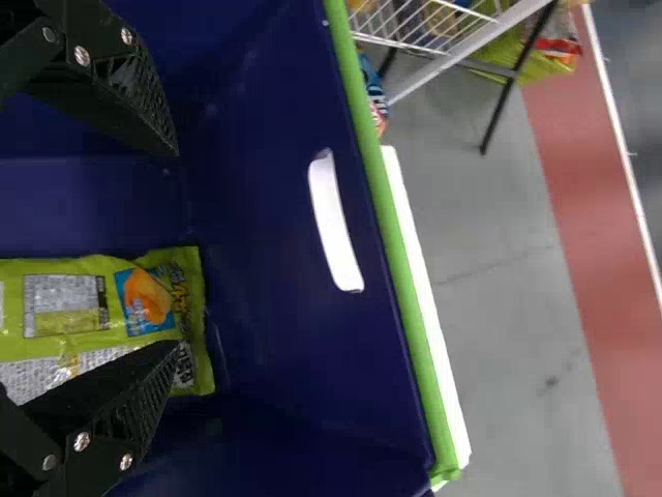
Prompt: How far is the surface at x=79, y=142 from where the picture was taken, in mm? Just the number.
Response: 420

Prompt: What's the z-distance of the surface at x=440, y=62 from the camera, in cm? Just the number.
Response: 57.4

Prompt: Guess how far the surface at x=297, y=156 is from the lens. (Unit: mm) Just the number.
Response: 329

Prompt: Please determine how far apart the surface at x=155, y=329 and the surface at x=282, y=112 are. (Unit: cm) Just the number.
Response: 25.5

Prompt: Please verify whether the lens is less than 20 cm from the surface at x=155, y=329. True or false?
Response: false

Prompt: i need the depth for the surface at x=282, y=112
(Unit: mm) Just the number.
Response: 334

